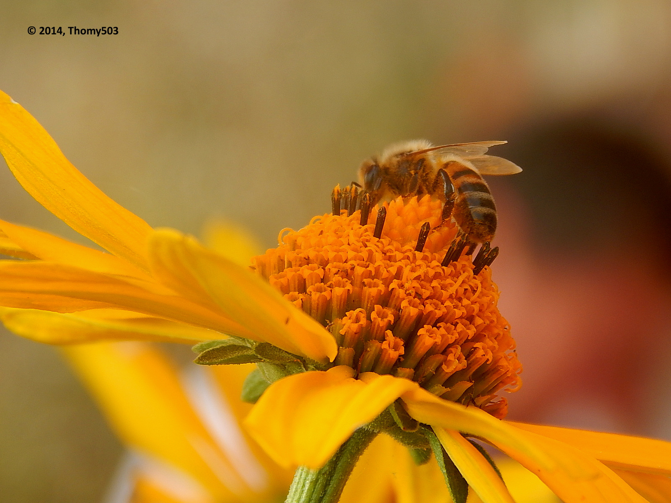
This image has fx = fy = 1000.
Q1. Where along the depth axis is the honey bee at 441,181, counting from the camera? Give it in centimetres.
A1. about 8.3cm

